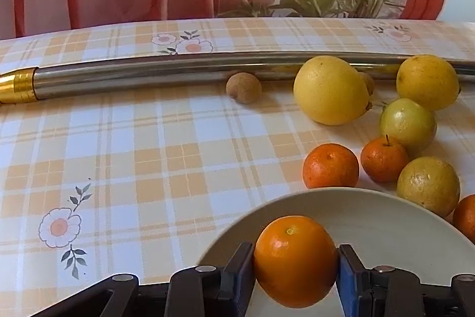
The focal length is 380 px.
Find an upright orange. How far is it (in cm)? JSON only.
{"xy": [296, 260], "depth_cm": 12.8}
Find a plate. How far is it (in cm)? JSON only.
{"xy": [375, 220], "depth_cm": 24.2}
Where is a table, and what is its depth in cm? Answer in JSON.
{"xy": [22, 174], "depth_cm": 23.1}
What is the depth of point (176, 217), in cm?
23.7
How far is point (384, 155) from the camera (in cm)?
27.3
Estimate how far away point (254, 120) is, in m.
0.311
